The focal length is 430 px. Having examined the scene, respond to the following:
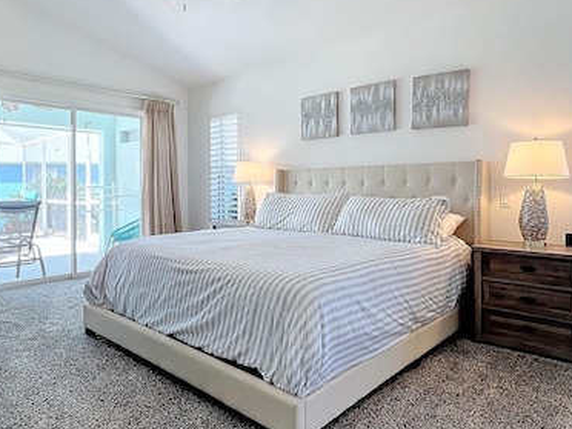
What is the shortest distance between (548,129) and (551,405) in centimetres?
197

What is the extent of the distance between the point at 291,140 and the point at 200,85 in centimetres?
183

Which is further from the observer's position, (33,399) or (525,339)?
(525,339)

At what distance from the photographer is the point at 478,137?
3.60m

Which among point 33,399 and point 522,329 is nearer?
point 33,399

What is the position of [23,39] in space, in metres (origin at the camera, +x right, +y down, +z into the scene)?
(-2.82, -1.89, 4.40)

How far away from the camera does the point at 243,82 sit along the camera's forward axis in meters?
5.37

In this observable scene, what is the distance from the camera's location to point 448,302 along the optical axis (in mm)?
3081

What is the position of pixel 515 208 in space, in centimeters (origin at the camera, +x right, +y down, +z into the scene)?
(181, -6, 348)

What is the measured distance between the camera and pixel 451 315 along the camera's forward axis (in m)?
3.13

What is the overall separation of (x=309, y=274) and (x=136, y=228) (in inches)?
165

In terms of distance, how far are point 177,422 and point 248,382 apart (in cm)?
42

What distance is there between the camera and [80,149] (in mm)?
5085

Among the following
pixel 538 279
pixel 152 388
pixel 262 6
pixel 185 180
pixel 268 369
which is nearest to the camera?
pixel 268 369

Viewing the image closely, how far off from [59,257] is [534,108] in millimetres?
5113

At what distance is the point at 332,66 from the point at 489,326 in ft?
9.39

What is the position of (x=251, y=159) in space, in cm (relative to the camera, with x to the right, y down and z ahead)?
(-45, -71, 537)

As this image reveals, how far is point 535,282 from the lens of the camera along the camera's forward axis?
2.95 metres

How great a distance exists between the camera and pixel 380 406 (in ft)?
7.51

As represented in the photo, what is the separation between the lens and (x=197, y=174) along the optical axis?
19.9 ft

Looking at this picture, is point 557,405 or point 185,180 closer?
point 557,405

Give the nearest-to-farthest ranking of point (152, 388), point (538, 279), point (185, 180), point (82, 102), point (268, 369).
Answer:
point (268, 369) < point (152, 388) < point (538, 279) < point (82, 102) < point (185, 180)

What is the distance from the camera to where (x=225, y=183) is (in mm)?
5715
